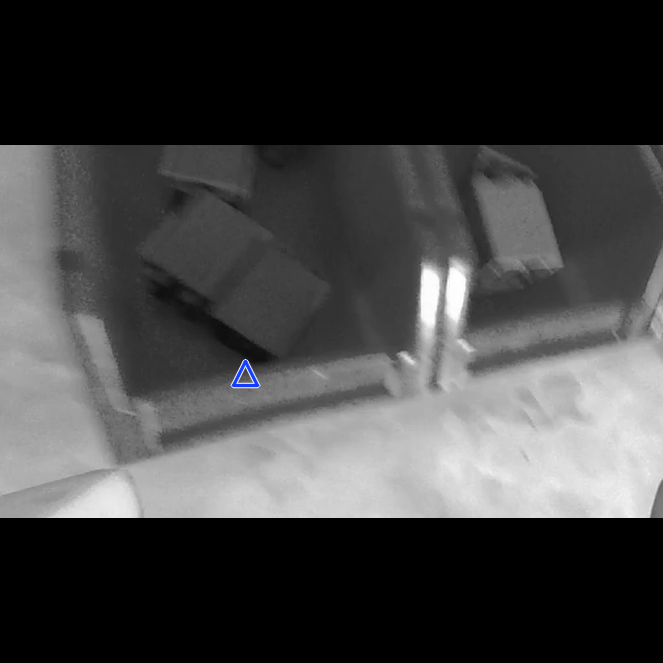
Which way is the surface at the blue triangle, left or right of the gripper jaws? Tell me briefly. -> Left!
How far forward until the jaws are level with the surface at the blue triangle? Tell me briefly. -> Approximately 8.4 cm.
